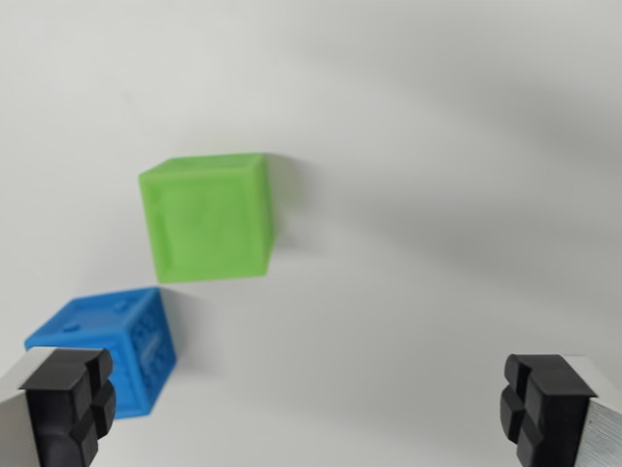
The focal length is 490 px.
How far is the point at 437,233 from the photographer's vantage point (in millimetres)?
290

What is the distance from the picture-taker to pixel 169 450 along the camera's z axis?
0.330 m

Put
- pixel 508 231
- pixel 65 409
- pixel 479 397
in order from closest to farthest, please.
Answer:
pixel 65 409
pixel 508 231
pixel 479 397

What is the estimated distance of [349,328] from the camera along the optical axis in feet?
1.004

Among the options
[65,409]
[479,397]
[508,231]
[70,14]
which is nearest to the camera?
[65,409]

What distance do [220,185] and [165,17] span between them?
99 mm

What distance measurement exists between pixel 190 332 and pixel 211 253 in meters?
0.089

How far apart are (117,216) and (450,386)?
0.230 metres

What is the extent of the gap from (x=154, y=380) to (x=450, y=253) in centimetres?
18.5

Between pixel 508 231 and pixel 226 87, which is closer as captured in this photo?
pixel 226 87

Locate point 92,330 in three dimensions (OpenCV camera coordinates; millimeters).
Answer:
(-117, 49, 257)

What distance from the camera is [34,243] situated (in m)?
0.290

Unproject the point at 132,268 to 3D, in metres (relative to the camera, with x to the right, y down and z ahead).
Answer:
(-0.111, 0.020, 0.295)

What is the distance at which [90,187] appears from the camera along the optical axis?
11.07 inches

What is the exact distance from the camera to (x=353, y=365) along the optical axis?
31.3 centimetres

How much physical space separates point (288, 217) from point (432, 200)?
0.084 meters

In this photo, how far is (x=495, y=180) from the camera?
281 mm

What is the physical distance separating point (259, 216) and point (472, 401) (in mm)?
192

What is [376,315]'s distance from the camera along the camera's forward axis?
11.96 inches

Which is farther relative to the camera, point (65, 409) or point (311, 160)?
point (311, 160)

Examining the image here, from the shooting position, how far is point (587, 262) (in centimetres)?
29.5

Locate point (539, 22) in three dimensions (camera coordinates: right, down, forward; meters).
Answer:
(0.116, -0.111, 0.259)

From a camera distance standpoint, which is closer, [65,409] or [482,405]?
[65,409]
